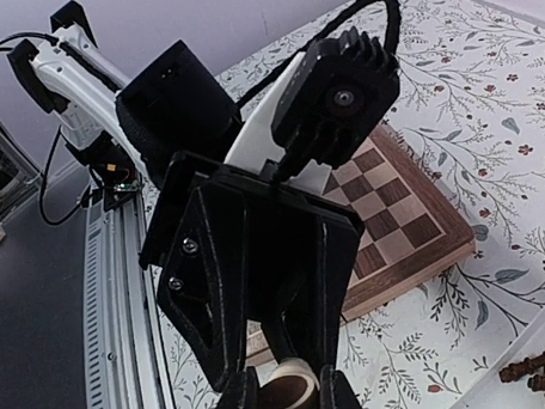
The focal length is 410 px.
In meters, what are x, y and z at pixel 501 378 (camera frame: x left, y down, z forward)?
(-0.177, 0.138, 0.265)

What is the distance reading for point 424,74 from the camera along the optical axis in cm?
55.8

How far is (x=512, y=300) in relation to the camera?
0.308 meters

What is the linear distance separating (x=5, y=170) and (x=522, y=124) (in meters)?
1.178

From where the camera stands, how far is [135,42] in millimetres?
811

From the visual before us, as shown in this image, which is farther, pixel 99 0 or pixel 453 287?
pixel 99 0

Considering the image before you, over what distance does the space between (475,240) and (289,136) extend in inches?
10.31

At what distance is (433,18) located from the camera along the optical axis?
65.0 cm

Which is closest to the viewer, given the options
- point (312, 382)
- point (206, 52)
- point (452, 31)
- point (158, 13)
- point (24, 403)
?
point (312, 382)

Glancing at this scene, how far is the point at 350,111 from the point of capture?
6.00 inches

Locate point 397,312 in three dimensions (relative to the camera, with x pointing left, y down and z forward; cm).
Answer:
(-11.4, 10.1, 35.6)

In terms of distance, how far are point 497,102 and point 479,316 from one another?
0.291 metres

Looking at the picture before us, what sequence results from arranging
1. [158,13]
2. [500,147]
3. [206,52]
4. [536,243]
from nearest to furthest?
[536,243] < [500,147] < [158,13] < [206,52]

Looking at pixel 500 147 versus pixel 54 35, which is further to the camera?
pixel 500 147

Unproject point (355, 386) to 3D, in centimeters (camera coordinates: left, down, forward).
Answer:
(-7.1, 16.0, 32.8)

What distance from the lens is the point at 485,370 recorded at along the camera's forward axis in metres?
0.284

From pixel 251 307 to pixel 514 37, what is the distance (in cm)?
59.2

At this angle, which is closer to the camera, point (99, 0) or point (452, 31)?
point (452, 31)

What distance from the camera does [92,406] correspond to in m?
0.425

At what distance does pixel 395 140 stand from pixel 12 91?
81.4 cm

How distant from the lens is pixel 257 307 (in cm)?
19.3

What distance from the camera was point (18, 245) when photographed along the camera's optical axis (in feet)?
2.567

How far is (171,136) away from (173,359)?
29.3cm
